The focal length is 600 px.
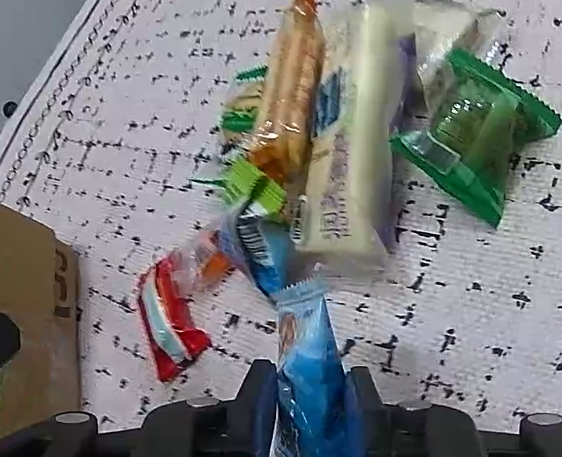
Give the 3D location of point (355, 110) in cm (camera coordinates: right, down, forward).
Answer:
(3.0, -4.9, 24.4)

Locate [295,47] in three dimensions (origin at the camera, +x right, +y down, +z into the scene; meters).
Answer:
(0.006, -0.087, 0.282)

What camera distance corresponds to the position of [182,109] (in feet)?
1.283

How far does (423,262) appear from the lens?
24.2 centimetres

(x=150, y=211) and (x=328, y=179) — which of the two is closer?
(x=328, y=179)

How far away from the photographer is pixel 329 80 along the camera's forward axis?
270 mm

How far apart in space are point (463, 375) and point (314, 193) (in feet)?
0.322

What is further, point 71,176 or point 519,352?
point 71,176

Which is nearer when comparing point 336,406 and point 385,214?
point 336,406

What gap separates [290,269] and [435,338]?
0.243 feet

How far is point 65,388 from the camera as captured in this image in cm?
30.9

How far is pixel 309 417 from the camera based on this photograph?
0.423ft

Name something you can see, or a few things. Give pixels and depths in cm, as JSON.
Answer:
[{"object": "red packet", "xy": [171, 322], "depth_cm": 29.2}, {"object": "blue snack packet", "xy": [316, 411], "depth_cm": 12.9}, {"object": "long white packet", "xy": [360, 151], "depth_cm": 23.9}, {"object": "dark green packet", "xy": [473, 127], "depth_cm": 21.9}, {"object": "orange-brown biscuit packet", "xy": [291, 87], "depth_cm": 27.3}]

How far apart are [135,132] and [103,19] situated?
0.607 ft

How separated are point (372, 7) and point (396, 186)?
3.20 inches

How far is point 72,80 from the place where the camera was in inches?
19.78

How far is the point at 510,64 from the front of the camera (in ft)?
0.851

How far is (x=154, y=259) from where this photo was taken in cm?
34.4
